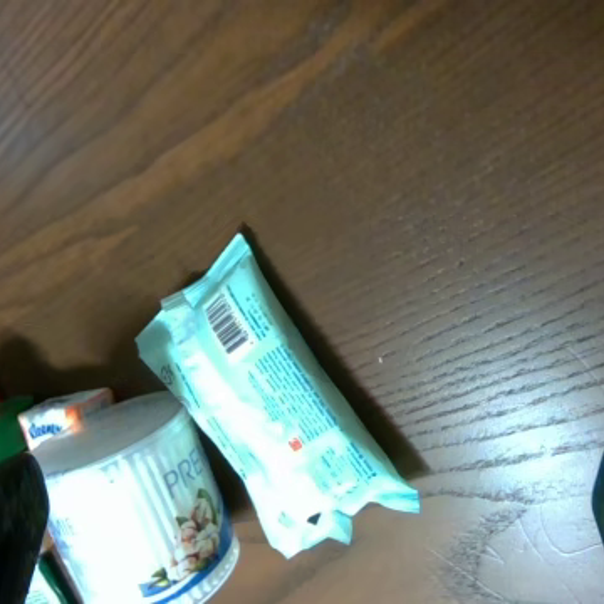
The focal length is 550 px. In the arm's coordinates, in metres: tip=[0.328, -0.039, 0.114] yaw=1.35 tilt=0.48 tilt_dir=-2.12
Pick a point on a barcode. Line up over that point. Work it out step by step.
Barcode: at (232, 334)
Spot straight below the gripper: (460, 310)
Error right in the image ≈ -0.090 m
Error up in the image ≈ -0.019 m
Image right, in the arm's axes = (cos(yaw), sin(yaw)) = (cos(1.35), sin(1.35)) = (0.219, 0.976)
Image up, in the arm's axes = (-sin(yaw), cos(yaw)) = (-0.976, 0.219)
Move = error right × image right + error up × image up = -0.090 × (0.219, 0.976) + (-0.019) × (-0.976, 0.219) = (-0.001, -0.092) m
Target = tip + move = (0.328, -0.039) + (-0.001, -0.092) = (0.327, -0.131) m
Distance to move = √((-0.001)² + (-0.092)²) = 0.092 m
Lined up to begin with (within 0.02 m)? 0.092 ≥ 0.02, so no
